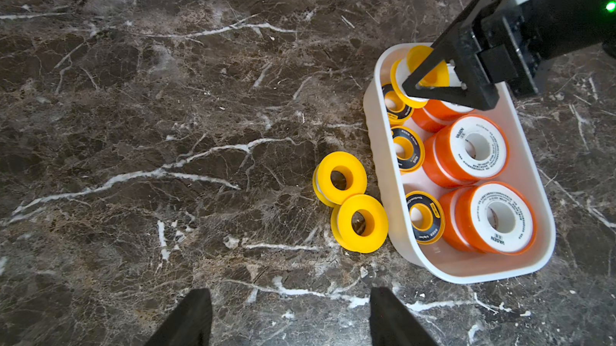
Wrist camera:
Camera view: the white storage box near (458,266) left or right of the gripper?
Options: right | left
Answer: right
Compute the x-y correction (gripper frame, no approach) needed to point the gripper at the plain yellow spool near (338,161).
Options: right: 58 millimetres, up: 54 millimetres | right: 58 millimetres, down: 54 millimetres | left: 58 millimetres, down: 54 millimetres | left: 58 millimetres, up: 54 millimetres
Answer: right: 58 millimetres, down: 54 millimetres
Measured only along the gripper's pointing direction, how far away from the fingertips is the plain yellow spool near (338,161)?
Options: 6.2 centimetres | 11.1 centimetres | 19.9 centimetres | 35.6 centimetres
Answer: 19.9 centimetres
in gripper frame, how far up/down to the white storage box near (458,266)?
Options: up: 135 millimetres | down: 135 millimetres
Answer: down: 135 millimetres
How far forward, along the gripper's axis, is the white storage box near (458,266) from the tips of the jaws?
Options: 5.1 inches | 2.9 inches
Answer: 5.1 inches
